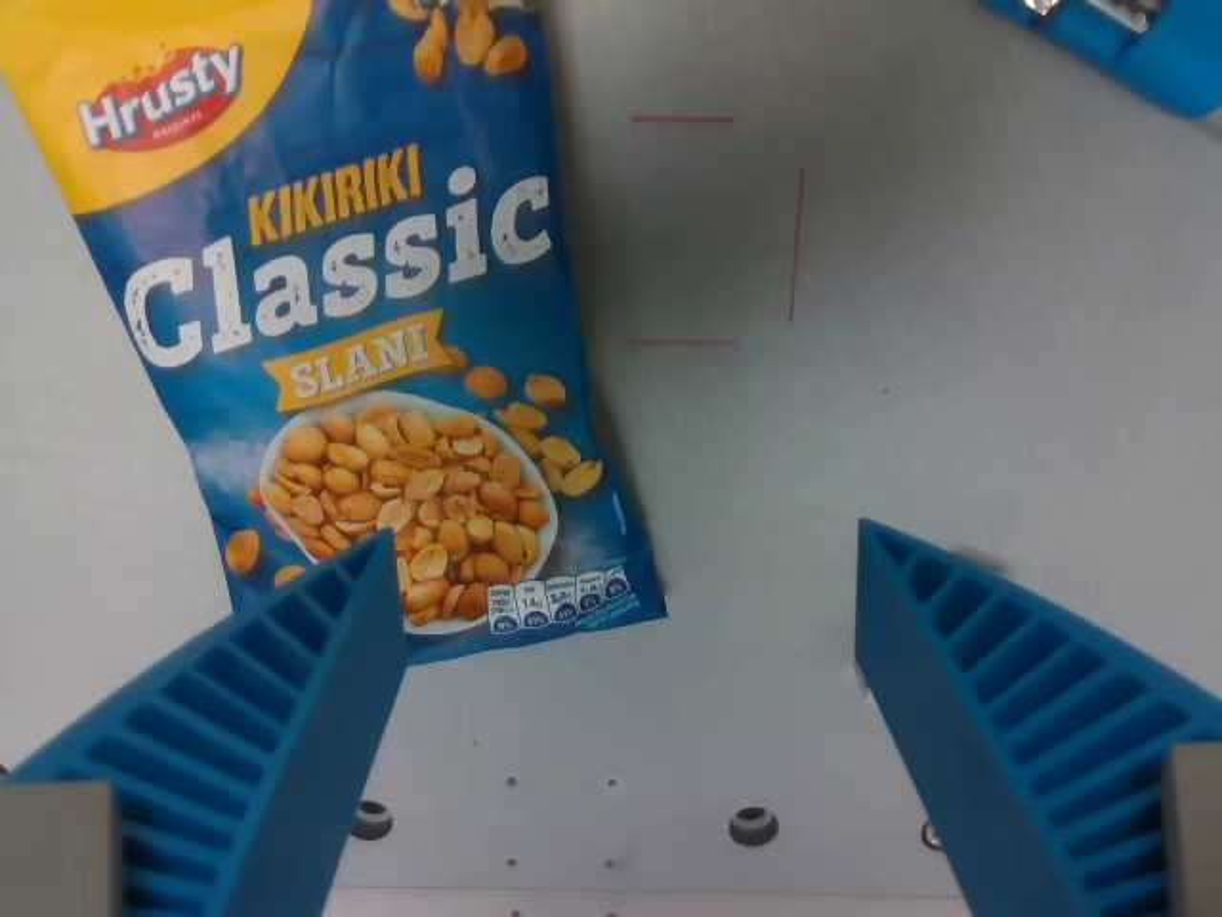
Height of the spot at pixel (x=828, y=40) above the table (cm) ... 0.0
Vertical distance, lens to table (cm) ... 34.4
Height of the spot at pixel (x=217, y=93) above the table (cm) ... 3.5
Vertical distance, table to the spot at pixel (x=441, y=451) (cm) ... 3.5
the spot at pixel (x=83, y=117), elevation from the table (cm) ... 3.3
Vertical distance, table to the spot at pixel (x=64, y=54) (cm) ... 3.4
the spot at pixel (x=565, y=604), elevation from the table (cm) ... 2.7
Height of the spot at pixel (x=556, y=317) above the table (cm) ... 4.3
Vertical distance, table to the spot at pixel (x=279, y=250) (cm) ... 3.6
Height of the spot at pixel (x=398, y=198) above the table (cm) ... 4.0
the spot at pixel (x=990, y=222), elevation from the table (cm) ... 0.0
